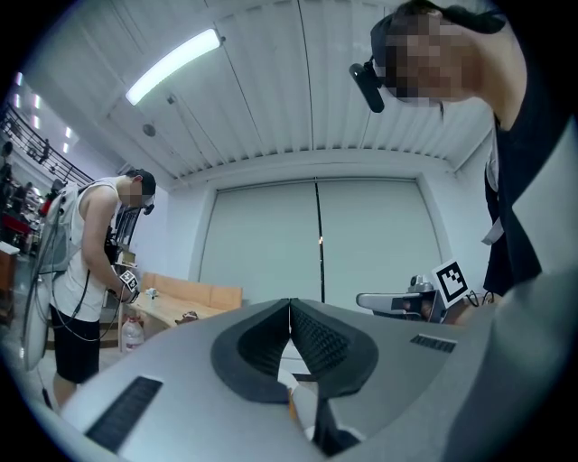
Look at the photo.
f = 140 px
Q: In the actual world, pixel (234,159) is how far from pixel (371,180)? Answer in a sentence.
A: The real-world distance between pixel (234,159) and pixel (371,180) is approximately 225 centimeters.
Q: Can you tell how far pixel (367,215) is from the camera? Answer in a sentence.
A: The z-distance from the camera to pixel (367,215) is 170 centimeters.
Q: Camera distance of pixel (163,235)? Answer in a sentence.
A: Pixel (163,235) lies at roughly 194 centimeters from the camera.
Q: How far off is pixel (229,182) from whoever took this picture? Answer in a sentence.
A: Relative to the camera, pixel (229,182) sits at a depth of 217 centimeters.
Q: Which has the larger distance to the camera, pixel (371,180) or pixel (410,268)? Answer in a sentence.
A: Measured from the camera, the farther of pixel (371,180) and pixel (410,268) is pixel (371,180).
